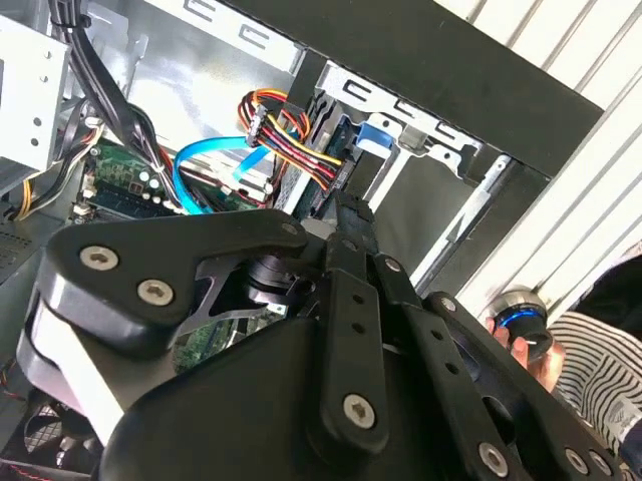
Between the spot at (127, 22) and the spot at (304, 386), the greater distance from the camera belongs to the spot at (127, 22).
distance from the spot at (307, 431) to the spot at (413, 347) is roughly 3.8 cm
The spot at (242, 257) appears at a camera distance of 9.8 cm.
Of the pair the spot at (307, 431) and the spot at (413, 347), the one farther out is the spot at (413, 347).
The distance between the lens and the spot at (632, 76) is 34.0 cm.
